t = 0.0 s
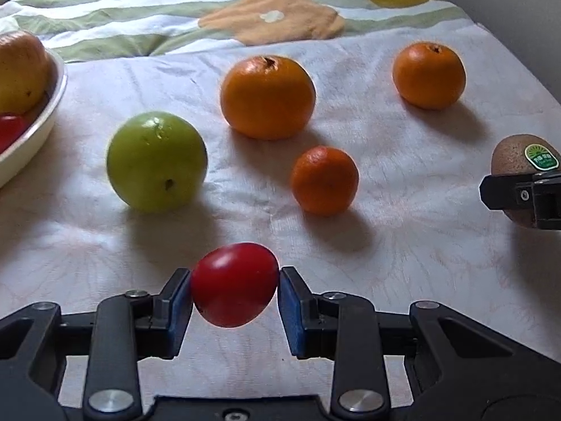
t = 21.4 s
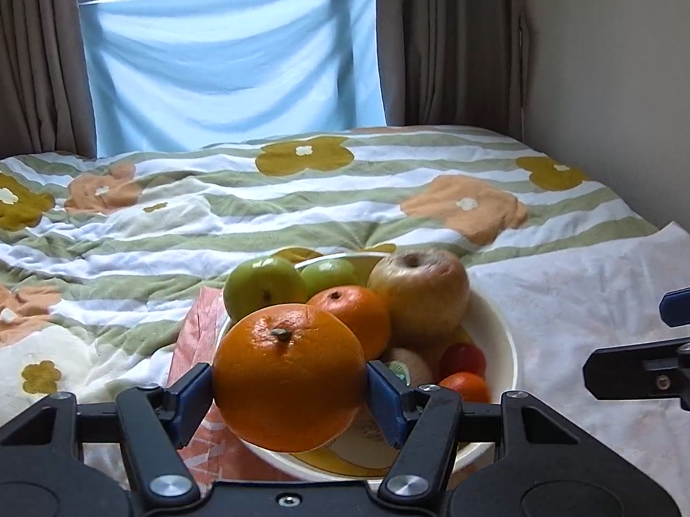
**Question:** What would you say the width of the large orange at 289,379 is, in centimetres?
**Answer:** 5.1

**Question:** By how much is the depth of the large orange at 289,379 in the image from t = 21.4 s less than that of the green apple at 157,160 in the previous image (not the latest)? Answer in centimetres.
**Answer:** 8.5

